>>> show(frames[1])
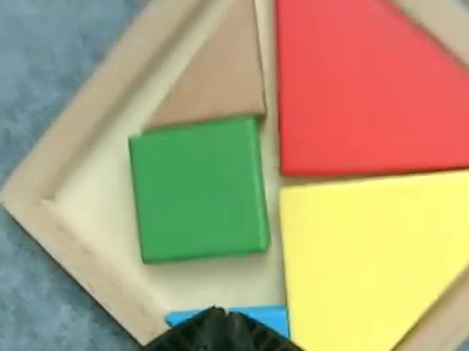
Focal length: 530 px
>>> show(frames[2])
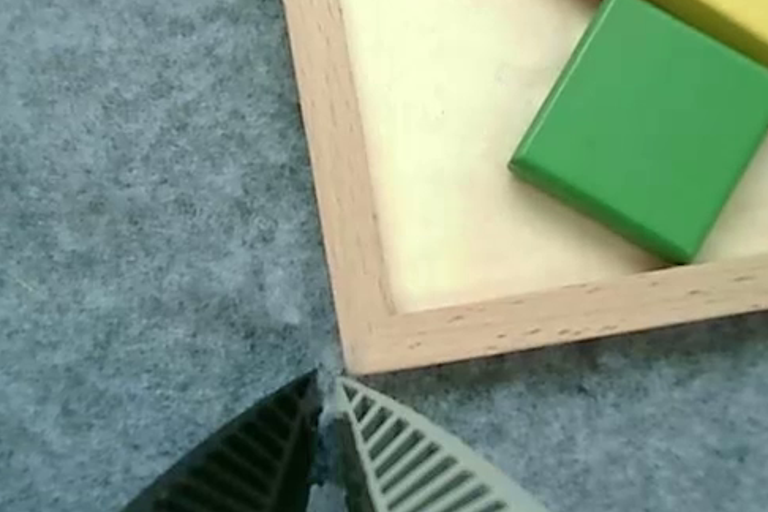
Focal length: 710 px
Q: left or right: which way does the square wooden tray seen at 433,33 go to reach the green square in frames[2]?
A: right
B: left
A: A: right
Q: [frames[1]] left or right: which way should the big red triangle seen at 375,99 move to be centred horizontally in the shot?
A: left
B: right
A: A: left
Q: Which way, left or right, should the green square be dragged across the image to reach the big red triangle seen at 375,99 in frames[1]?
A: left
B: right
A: B: right
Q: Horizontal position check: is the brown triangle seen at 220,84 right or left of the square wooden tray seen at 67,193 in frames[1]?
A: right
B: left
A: A: right
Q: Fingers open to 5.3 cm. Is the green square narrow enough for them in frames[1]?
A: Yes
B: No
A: A: Yes
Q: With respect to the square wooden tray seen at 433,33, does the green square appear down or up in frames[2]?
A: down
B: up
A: A: down
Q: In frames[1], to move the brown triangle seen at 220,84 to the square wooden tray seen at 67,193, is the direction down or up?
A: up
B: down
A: B: down
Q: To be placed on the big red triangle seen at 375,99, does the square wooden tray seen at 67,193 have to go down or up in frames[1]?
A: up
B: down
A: A: up
